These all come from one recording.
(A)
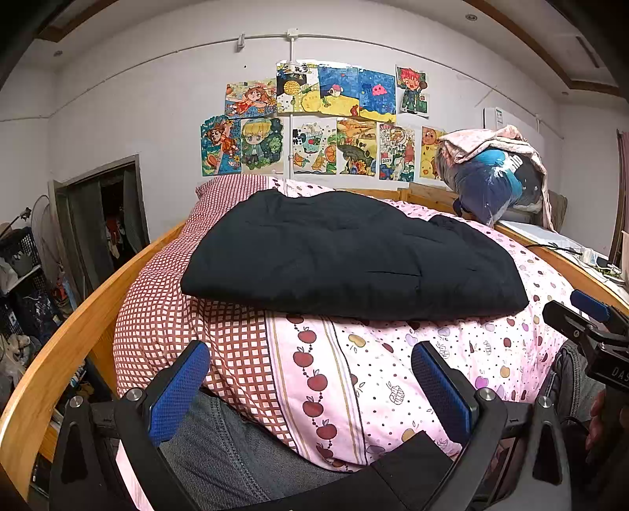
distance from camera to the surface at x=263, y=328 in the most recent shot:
26.6 cm.
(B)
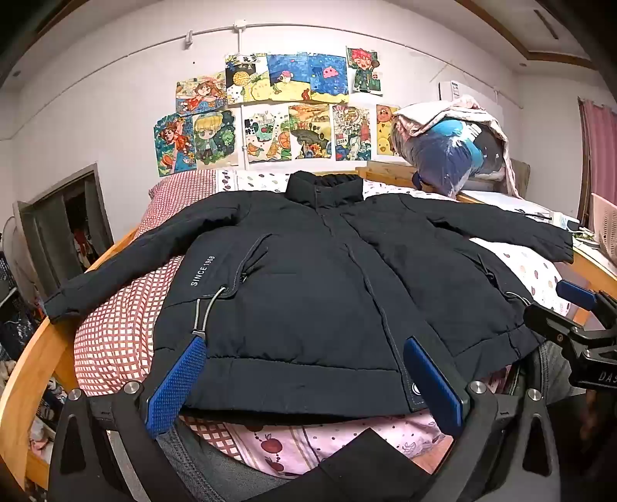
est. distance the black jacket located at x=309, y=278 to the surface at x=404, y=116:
93.1 cm.
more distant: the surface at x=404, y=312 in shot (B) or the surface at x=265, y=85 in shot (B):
The surface at x=265, y=85 in shot (B).
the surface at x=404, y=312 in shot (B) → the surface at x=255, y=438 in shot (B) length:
20.0 cm.
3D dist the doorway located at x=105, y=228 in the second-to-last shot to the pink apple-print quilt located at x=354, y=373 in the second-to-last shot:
207.9 cm.
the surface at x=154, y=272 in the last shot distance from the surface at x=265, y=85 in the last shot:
130.3 cm.
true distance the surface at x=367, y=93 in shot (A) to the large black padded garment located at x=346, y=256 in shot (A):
143.1 cm.
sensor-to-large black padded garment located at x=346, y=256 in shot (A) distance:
27.1 cm.
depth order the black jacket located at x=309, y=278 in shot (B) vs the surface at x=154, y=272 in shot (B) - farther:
The surface at x=154, y=272 in shot (B).
